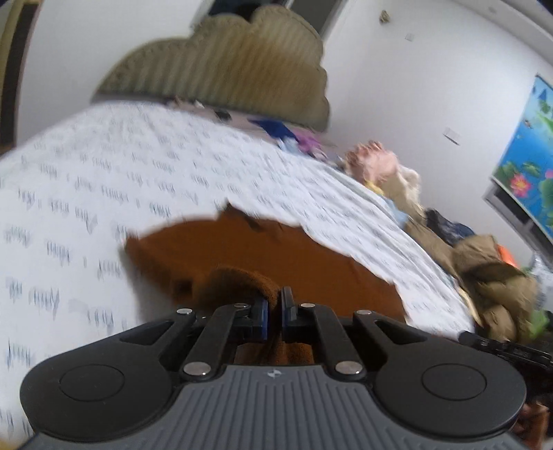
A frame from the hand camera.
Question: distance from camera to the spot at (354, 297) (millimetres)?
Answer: About 411 mm.

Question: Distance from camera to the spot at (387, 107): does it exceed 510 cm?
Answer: No

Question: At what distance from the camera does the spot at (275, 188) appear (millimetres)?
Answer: 636 mm, roughly.

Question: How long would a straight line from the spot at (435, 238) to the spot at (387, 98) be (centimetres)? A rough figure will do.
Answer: Roughly 195 cm in a straight line.

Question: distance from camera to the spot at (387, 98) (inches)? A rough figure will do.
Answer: About 83 in from the camera.

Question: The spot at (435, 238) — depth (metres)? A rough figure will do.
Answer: The depth is 0.76 m.

